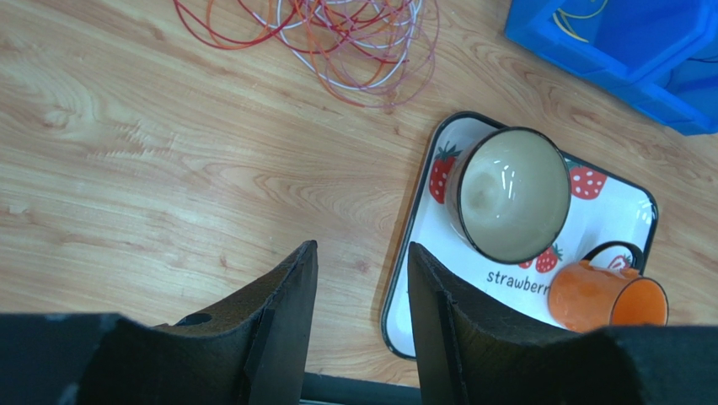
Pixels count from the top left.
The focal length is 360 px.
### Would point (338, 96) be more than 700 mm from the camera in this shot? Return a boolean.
False

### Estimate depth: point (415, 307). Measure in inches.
~4.8 in

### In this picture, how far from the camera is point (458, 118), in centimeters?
~37.3 cm

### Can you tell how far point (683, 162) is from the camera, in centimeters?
~51.3 cm

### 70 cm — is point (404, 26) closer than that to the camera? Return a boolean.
True

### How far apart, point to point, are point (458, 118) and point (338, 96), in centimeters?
~12.6 cm

